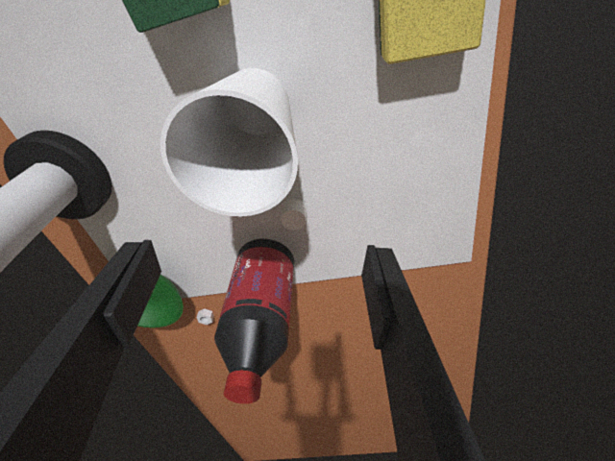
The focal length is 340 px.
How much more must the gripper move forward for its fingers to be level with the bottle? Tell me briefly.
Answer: 113 mm in the pointing direction.
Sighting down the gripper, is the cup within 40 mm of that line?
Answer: nope
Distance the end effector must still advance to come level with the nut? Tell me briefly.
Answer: 214 mm from the fingertips.
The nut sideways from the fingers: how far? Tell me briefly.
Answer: 124 mm left to line up with the nut.
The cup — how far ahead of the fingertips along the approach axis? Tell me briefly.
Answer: 197 mm.
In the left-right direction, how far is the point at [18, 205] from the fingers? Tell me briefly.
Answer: About 213 mm left.
